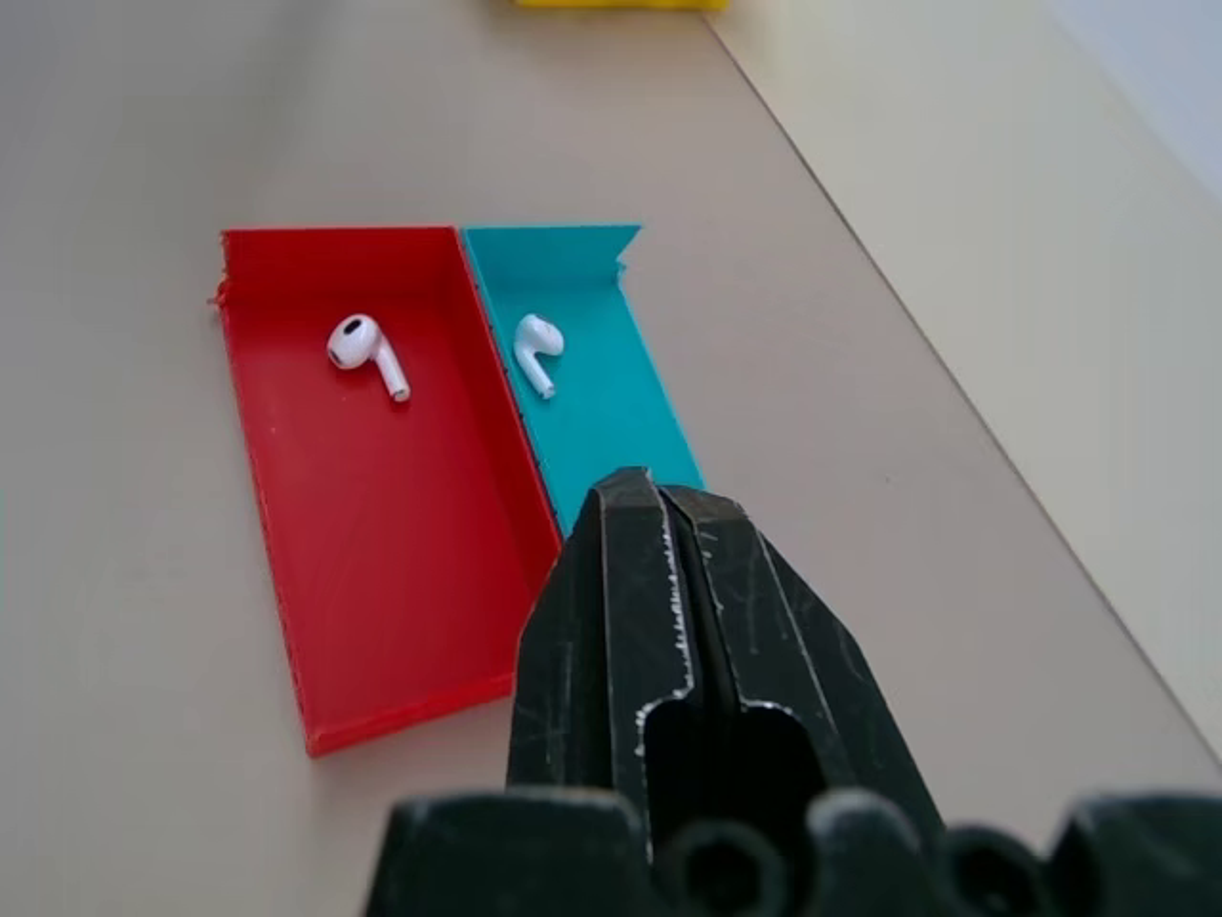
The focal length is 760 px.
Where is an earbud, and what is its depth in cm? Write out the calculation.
Pixel: (537, 335)
Endpoints: (531, 384), (543, 320)
Apparent size = √((543 - 531)² + (384 - 320)²) = 65 px
Physical size ≈ 2.4 cm
Distance = focal length × physical size / apparent size = 760 × 2.4 / 65 = 28.1 cm
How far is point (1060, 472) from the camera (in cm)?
35.4
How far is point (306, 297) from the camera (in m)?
0.252
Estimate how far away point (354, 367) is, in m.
0.247
